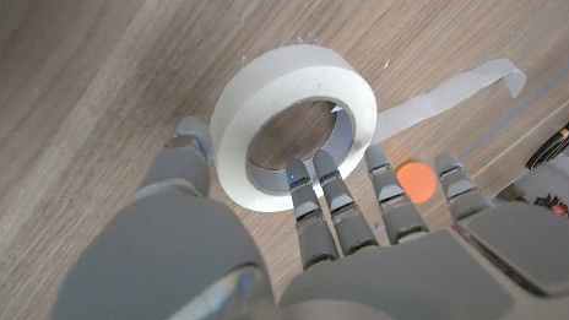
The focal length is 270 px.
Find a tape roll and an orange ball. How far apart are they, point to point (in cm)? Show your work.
Tape roll: at (301, 72), depth ~ 14.6 cm
Orange ball: at (415, 173), depth ~ 30.5 cm
Gap in the image plane ~ 13.2 cm
Depth gap = 30.5 - 14.6 = 15.9 cm
Total distance = sqrt(gap in the image plane**2 + depth gap**2) = sqrt(13.2**2 + 15.9**2) = 20.7 cm
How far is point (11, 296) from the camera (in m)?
0.196
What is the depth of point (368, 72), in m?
0.196
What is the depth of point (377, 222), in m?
0.393
